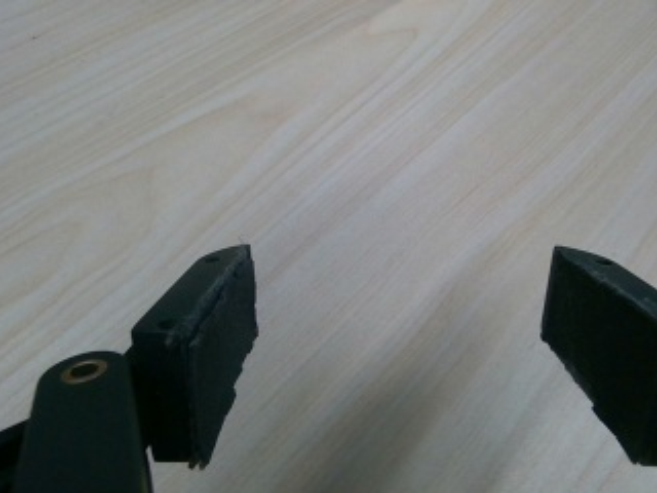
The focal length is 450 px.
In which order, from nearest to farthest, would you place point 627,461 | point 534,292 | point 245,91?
1. point 627,461
2. point 534,292
3. point 245,91

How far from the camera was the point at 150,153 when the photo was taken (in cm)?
17.0

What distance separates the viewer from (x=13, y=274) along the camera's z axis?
14.8 centimetres

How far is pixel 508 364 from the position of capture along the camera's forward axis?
0.436ft

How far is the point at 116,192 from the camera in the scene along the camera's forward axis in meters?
0.162

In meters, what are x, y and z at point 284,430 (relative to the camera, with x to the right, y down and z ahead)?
(-0.012, 0.051, 0.125)

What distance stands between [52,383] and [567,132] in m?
0.189

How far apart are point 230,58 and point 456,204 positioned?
11.5 cm

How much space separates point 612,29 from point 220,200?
0.667ft

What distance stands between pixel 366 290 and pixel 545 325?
0.198 ft

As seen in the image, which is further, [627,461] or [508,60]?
[508,60]

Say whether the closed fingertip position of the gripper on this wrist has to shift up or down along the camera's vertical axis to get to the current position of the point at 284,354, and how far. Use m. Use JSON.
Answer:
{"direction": "down", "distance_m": 0.025}

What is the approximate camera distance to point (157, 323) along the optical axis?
2.75 inches

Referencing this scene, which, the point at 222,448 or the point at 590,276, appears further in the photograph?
the point at 222,448

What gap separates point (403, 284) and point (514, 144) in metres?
0.078

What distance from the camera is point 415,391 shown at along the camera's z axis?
13.0 centimetres

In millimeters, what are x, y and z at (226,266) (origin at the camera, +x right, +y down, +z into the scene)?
(-20, 4, 89)

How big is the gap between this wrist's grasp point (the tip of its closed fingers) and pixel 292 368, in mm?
46

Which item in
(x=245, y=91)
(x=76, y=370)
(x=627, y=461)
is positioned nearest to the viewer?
(x=76, y=370)

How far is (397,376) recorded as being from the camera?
0.132 m

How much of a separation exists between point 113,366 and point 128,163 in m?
0.118

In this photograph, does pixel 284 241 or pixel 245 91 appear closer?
pixel 284 241

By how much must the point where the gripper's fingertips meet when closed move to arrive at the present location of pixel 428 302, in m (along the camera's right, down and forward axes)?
(0.014, 0.011, 0.030)

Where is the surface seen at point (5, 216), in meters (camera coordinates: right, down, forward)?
(-0.108, -0.010, 0.157)

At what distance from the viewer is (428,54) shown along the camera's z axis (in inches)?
7.74

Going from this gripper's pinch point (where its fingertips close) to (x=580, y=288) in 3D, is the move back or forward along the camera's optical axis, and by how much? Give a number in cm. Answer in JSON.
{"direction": "back", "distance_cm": 2.9}

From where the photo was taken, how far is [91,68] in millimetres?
190
